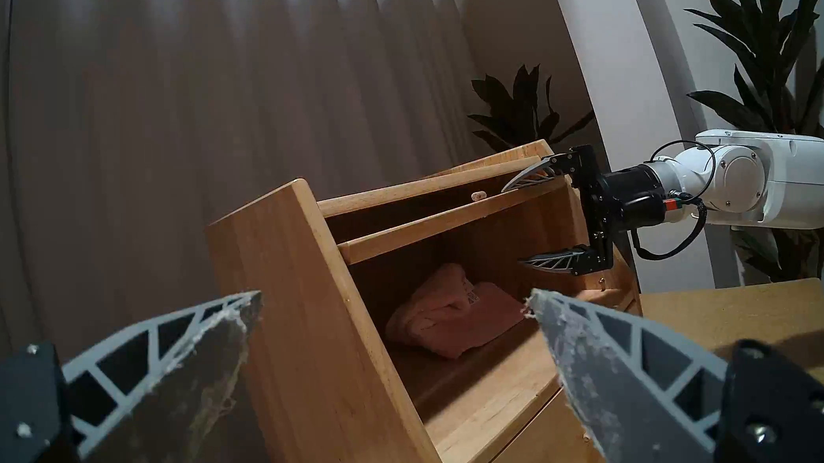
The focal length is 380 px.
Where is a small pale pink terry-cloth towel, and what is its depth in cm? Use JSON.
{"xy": [450, 317], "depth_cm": 45.3}
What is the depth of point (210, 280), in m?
1.02
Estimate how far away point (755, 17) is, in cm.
95.7
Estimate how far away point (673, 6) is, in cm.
142.4
